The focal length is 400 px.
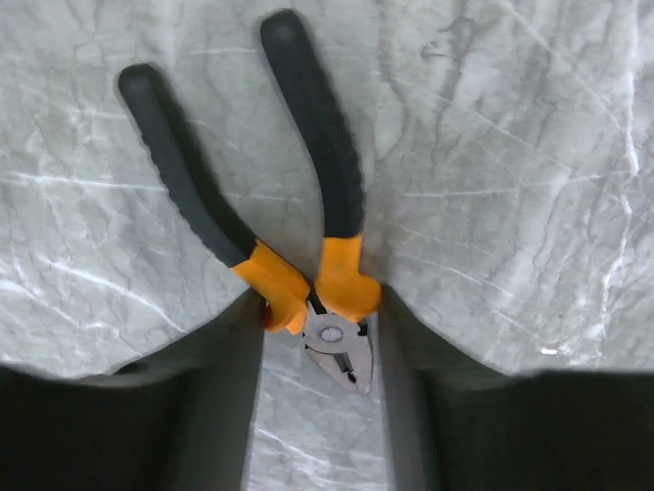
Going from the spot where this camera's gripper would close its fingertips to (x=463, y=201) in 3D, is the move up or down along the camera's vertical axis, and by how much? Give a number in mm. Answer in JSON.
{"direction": "up", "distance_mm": 32}

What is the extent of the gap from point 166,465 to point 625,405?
6.8 centimetres

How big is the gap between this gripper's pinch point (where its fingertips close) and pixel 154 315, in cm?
6.8

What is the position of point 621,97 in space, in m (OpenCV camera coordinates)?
(0.077, -0.039, 0.106)

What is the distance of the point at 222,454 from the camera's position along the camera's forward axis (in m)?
0.092

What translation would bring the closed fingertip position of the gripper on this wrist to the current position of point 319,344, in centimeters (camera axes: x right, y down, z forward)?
(-0.1, 1.9, 0.0)

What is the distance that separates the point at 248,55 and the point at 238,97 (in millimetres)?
11

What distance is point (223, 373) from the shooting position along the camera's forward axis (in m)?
0.093

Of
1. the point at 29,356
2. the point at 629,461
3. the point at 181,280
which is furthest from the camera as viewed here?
the point at 29,356

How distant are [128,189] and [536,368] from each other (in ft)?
0.582

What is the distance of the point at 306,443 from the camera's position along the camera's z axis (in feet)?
0.717

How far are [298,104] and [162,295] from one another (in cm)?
9.2

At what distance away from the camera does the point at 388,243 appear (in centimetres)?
13.6

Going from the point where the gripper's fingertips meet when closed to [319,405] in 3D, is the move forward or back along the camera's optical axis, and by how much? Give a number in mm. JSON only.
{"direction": "forward", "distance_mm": 47}

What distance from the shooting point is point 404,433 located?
3.51 inches

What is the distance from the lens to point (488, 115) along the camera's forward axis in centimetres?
10.9

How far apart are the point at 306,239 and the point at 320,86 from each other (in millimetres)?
51

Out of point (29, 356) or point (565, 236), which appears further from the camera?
point (29, 356)

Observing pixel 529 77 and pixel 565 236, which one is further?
pixel 565 236

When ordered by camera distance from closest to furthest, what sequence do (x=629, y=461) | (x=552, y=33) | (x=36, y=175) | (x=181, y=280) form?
1. (x=629, y=461)
2. (x=552, y=33)
3. (x=36, y=175)
4. (x=181, y=280)

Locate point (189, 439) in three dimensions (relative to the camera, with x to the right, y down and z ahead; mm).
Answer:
(-26, 36, 72)

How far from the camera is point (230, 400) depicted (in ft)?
0.325

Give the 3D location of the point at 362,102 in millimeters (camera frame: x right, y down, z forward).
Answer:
(7, -38, 108)

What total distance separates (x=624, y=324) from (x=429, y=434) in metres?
0.138

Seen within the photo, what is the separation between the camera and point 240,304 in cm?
11.9

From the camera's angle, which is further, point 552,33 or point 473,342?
point 473,342

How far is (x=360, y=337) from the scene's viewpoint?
148 millimetres
